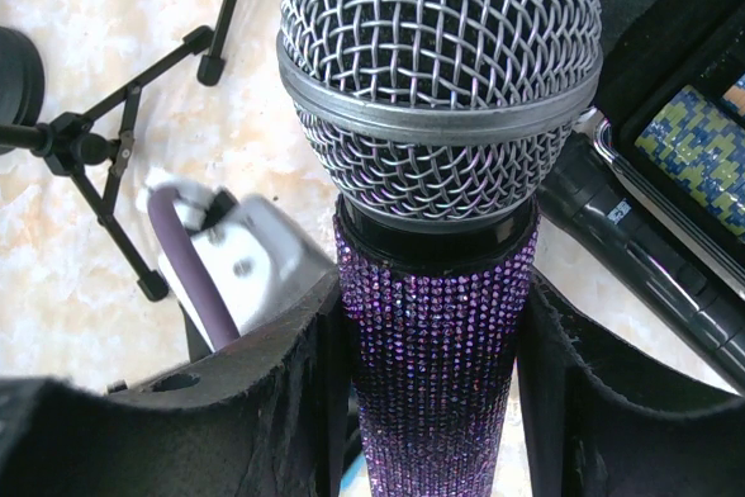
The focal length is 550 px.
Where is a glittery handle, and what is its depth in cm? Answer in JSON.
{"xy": [435, 325], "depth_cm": 9.7}
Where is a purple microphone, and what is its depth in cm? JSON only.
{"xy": [439, 47], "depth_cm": 6.6}
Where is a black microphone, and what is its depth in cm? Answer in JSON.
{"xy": [588, 206], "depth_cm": 27.1}
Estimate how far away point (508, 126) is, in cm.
7.0
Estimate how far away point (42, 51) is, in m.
0.46
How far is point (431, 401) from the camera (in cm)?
11.1
